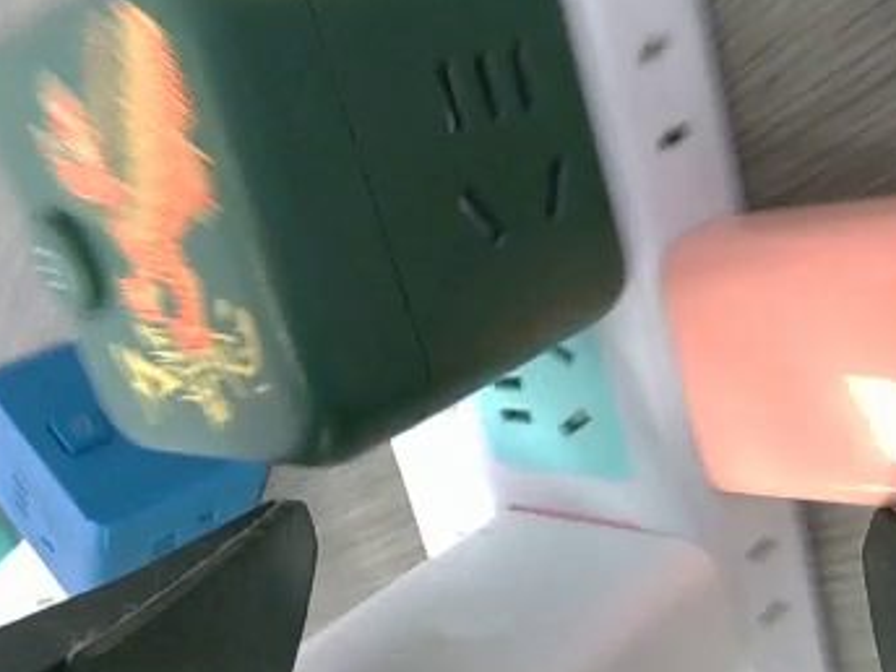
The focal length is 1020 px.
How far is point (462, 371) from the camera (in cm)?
12.3
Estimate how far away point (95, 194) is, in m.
0.121
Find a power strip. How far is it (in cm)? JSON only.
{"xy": [579, 436], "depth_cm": 17.3}
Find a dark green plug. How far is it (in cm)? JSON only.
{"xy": [306, 170], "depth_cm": 10.7}
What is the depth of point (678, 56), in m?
0.152
